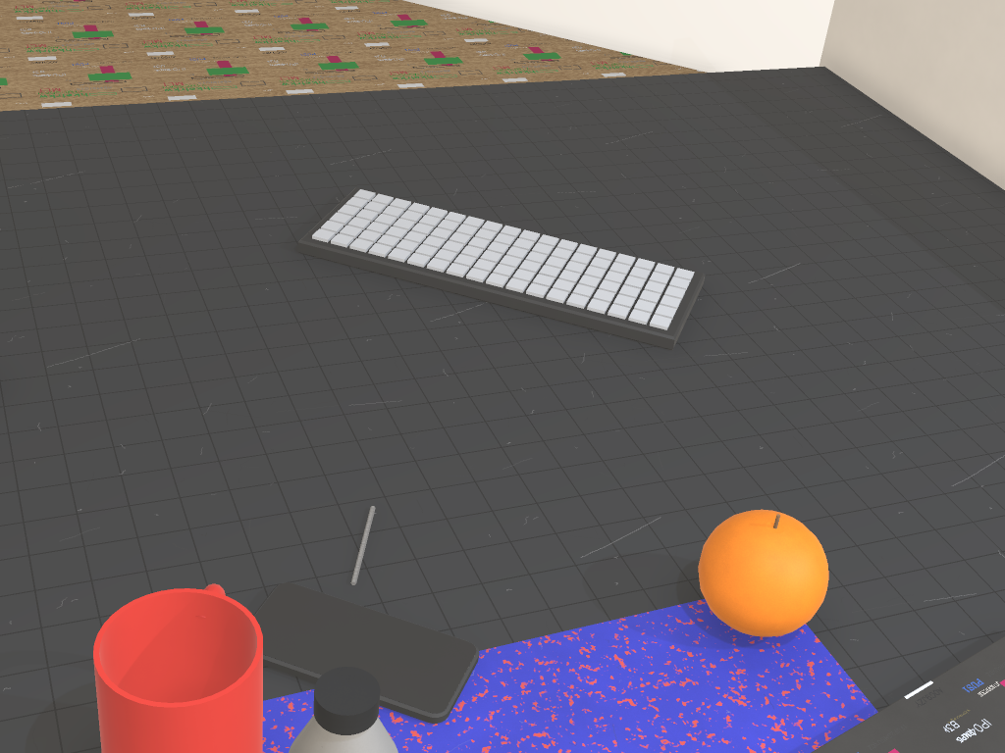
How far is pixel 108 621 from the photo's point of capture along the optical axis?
71.7 centimetres

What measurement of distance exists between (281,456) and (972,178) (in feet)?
3.08

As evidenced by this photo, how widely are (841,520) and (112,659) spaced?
0.55 m

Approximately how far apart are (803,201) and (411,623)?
2.605ft

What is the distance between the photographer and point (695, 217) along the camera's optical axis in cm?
142.3

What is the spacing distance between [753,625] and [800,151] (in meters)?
0.85

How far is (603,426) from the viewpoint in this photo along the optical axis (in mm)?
1094

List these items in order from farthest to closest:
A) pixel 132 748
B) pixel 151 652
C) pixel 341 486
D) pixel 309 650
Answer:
pixel 341 486, pixel 309 650, pixel 151 652, pixel 132 748

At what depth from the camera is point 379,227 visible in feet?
4.26

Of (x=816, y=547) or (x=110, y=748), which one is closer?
(x=110, y=748)

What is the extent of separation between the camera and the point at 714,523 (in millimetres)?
1005

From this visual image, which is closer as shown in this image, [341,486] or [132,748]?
[132,748]

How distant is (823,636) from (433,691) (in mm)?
270

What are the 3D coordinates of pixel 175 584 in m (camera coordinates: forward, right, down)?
(0.896, -0.213, 0.135)

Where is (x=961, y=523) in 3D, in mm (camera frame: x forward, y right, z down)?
(1035, 344, 110)

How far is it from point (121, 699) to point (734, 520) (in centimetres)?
40.8

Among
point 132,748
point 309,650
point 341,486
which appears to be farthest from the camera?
point 341,486

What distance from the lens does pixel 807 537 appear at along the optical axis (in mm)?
884

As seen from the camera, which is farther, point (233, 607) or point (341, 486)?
point (341, 486)

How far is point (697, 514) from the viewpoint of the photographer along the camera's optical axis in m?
1.01

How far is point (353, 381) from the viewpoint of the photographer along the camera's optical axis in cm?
111.0

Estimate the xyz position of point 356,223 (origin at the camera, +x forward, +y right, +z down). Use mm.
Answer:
(1301, -138, -145)

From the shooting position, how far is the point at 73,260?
48.23 inches
